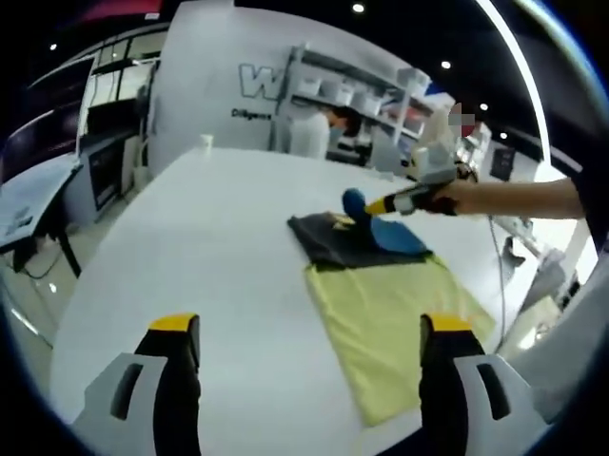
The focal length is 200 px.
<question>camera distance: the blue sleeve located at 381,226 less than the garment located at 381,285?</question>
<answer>no</answer>
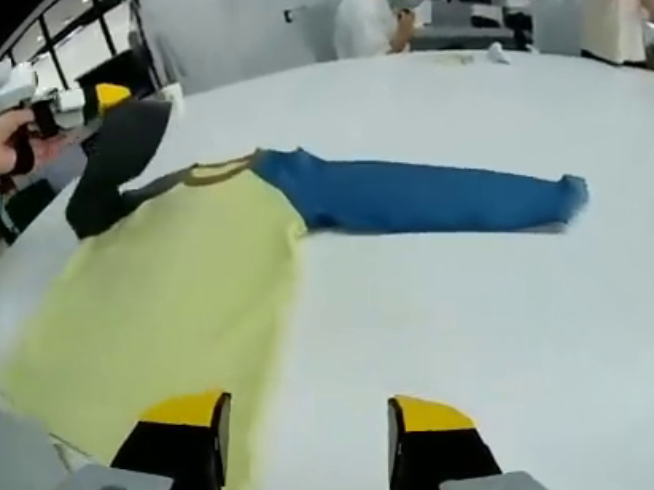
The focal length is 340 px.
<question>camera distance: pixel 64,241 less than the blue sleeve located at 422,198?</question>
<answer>no</answer>
